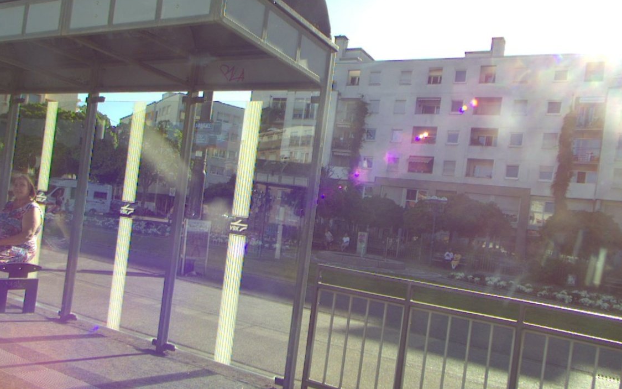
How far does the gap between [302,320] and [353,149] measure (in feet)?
161

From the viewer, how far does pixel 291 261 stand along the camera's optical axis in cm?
1858

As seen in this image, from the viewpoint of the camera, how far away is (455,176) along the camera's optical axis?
52.4 m

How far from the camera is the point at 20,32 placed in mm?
3801

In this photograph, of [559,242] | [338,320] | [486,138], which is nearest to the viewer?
[338,320]

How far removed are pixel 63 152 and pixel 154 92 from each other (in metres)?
42.3

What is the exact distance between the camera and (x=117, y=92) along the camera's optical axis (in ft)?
17.1

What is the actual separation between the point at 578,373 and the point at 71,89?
755 cm

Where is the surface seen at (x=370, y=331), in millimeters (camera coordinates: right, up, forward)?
(911, -2055, 8437)

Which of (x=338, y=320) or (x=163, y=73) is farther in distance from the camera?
(x=338, y=320)

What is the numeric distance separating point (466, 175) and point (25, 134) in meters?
38.5

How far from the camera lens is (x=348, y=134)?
60635mm

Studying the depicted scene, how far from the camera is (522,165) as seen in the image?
4985 cm

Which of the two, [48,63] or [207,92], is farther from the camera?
[48,63]

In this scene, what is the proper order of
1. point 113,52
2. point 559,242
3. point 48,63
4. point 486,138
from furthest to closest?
point 486,138
point 559,242
point 48,63
point 113,52

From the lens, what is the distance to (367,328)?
8773mm

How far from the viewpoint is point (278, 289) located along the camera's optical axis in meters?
12.2

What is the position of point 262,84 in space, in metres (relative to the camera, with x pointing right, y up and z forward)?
(-0.40, 0.85, 4.45)

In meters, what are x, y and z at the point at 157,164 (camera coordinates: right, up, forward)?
(-22.12, 4.10, 77.59)

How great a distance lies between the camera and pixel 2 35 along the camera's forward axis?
3.92 meters

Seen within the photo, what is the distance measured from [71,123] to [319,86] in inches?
1763

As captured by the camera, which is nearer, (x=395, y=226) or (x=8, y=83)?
(x=8, y=83)

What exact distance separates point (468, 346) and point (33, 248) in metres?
6.56
